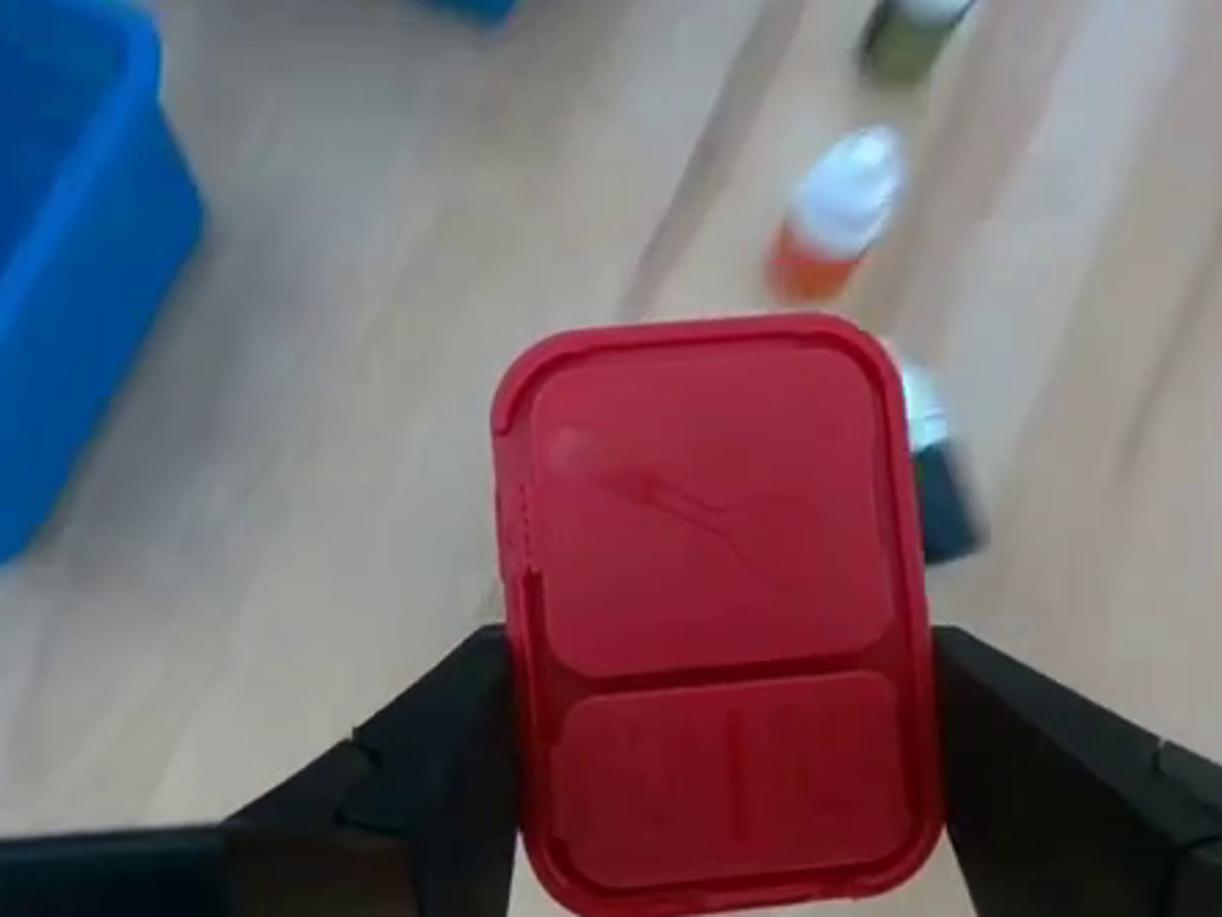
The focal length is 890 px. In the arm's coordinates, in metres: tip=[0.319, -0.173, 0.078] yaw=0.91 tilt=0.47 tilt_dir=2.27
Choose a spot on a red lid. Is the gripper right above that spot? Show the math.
Red lid: at (705, 552)
Going straight down, the gripper lands at: (728, 660)
Offset right in the image: about -0.005 m
Offset up in the image: about 0.013 m
Image right, in the arm's axes = (cos(yaw), sin(yaw)) = (cos(0.91), sin(0.91)) = (0.614, 0.790)
Image up, in the arm's axes = (-sin(yaw), cos(yaw)) = (-0.790, 0.614)
Move = offset right * image right + offset up * image up = -0.005 * (0.614, 0.790) + 0.013 * (-0.790, 0.614) = (-0.013, 0.004) m
New position = tip + move = (0.319, -0.173) + (-0.013, 0.004) = (0.306, -0.169) m
Distance to move = sqrt((-0.013)^2 + 0.004^2) = 0.014 m
Lined up (within 0.02 m)? 0.014 < 0.02, so yes
